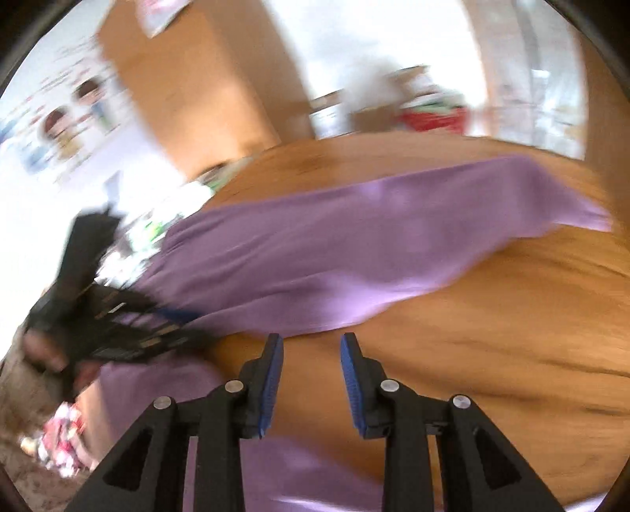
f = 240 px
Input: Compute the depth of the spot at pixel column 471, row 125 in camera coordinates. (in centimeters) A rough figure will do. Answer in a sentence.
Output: The spot at pixel column 471, row 125 has a depth from the camera of 90 centimeters.
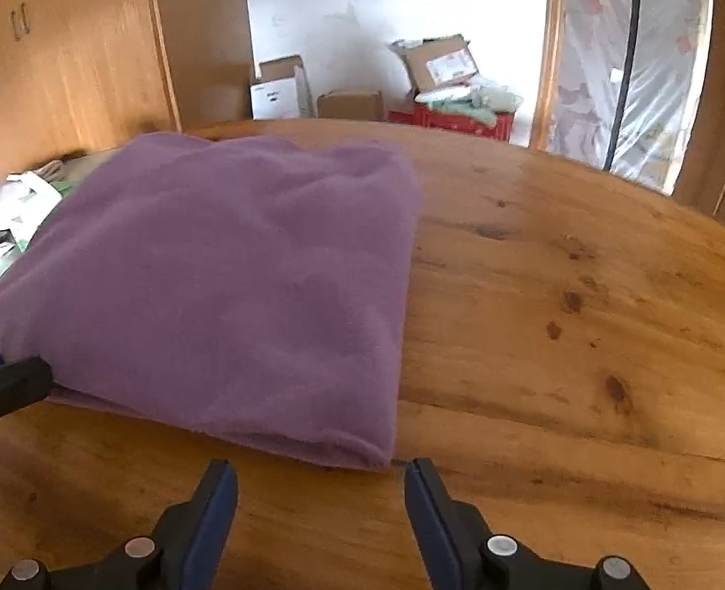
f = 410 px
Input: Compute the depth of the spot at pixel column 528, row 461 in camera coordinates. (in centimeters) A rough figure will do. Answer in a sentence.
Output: The spot at pixel column 528, row 461 has a depth from the camera of 15 centimeters.
